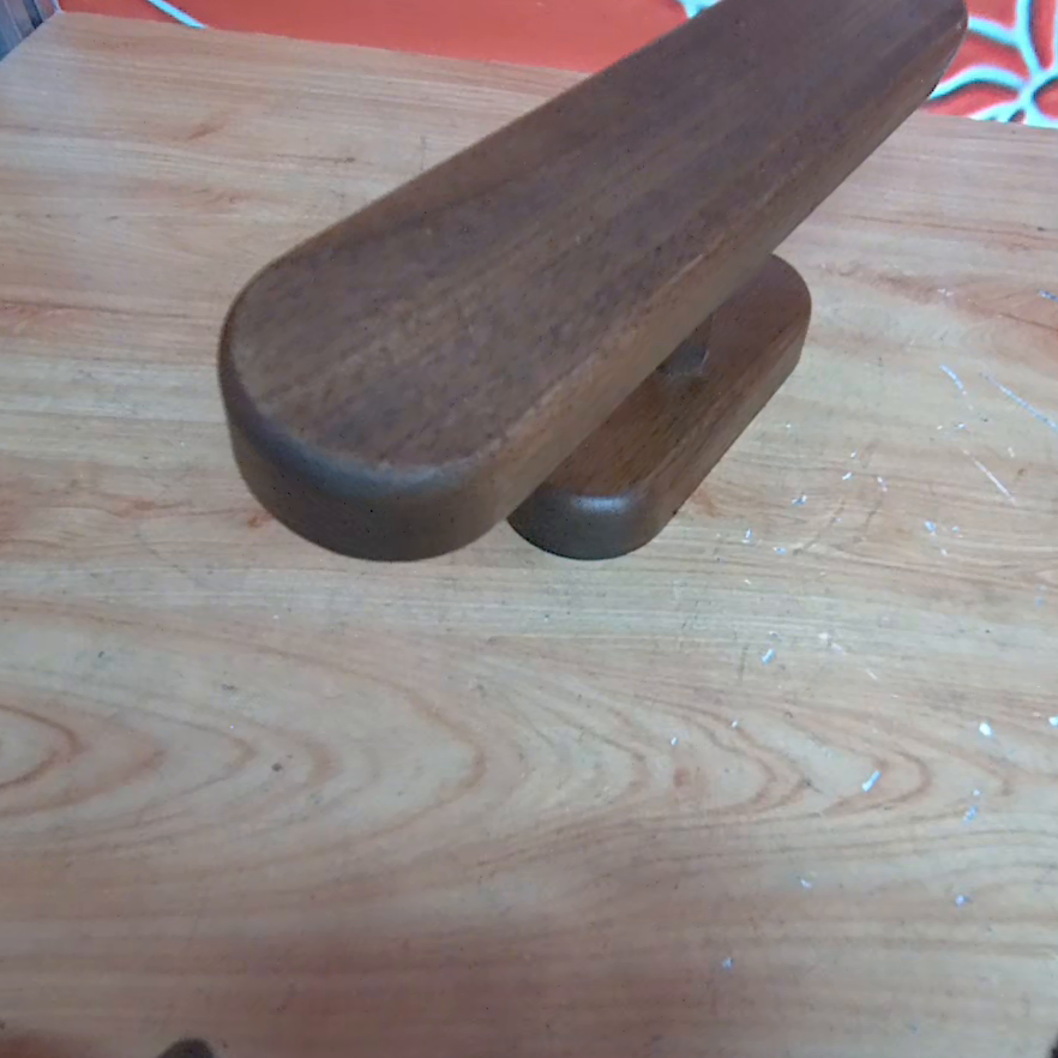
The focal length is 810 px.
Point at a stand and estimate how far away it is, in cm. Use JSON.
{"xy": [555, 260], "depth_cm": 14.3}
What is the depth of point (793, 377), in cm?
25.8
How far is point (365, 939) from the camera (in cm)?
15.2
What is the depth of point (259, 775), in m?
0.17
